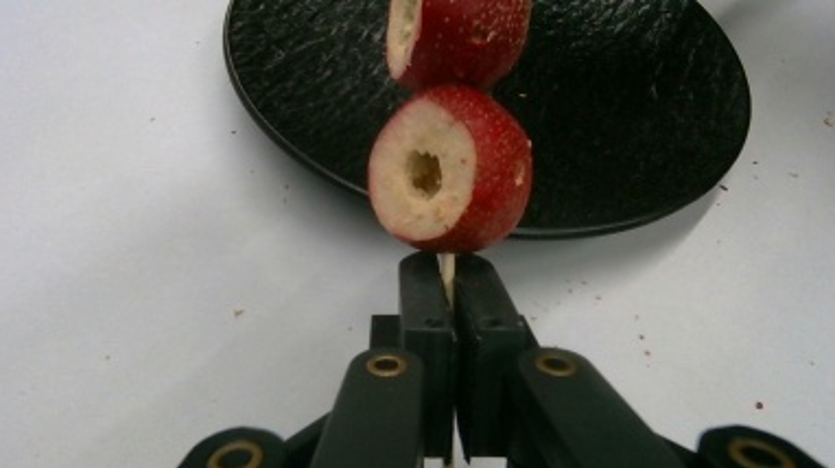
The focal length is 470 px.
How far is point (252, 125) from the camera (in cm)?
18.4
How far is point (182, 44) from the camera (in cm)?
20.7
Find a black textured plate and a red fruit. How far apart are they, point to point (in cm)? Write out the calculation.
Black textured plate: at (624, 90), depth ≈ 19.4 cm
Red fruit: at (451, 160), depth ≈ 8.0 cm
Difference in the image plane ≈ 10.1 cm
Depth difference = 19.4 - 8.0 = 11.4 cm
Distance = √(difference in the image plane² + depth difference²) = √(10.1² + 11.4²) = 15.2 cm
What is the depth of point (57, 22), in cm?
20.9
